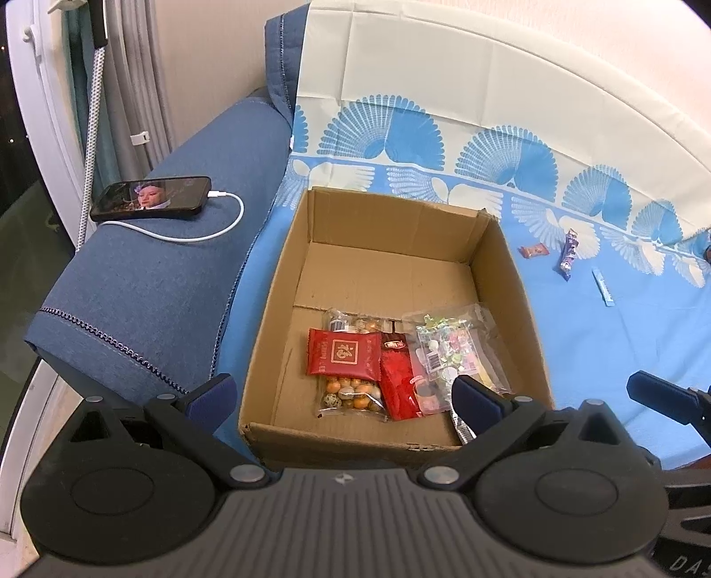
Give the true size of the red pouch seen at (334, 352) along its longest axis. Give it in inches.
Roughly 3.1 in.
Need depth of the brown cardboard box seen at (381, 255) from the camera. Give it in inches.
Somewhere near 20.2 in.
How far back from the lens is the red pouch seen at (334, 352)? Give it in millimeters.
About 355 mm from the camera.
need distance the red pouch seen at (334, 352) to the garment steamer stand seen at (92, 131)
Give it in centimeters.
approx 69.7 cm
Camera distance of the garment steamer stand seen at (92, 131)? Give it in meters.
That's 0.490 m.
